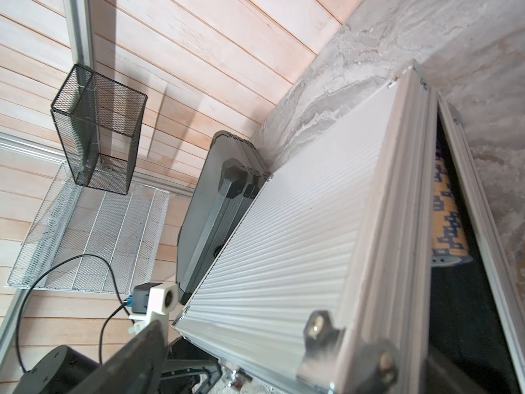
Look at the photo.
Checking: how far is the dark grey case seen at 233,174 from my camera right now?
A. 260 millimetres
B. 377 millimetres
B
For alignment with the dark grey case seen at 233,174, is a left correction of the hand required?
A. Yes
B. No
A
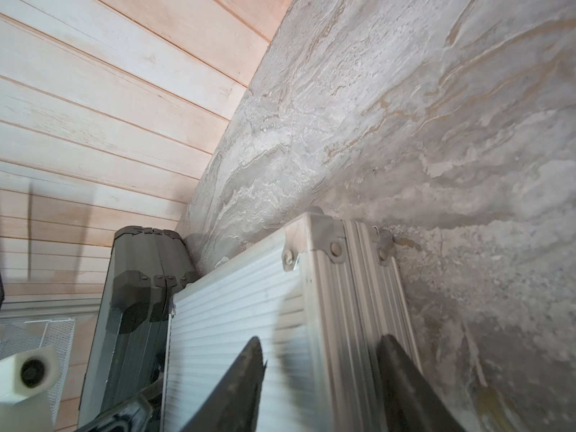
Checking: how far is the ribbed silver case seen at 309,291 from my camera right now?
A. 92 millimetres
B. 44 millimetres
A
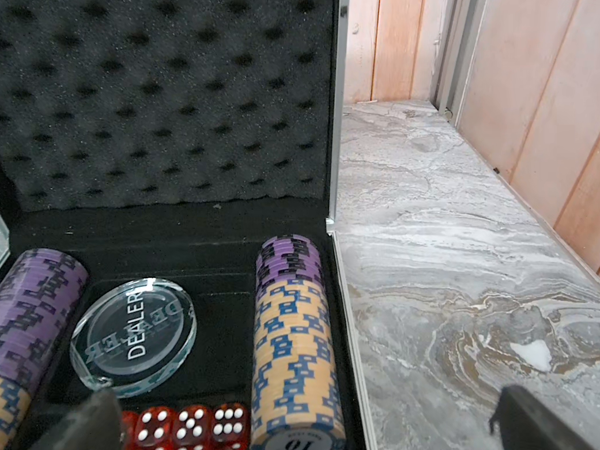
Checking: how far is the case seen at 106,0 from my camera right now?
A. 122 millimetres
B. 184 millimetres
B
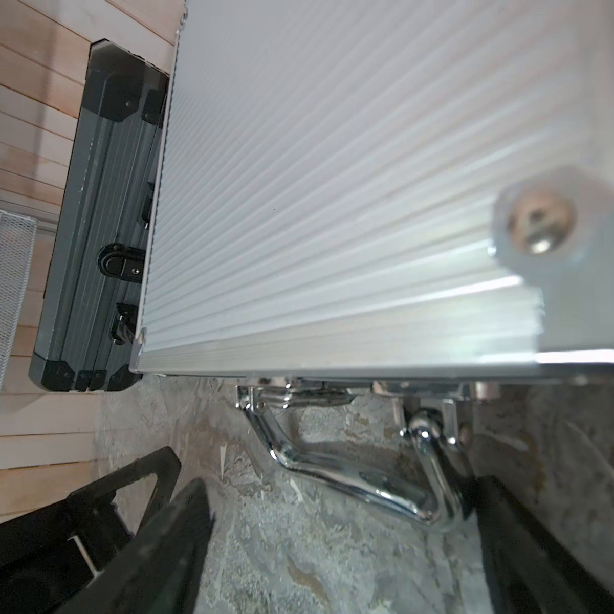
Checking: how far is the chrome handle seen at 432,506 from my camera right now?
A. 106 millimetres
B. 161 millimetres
A
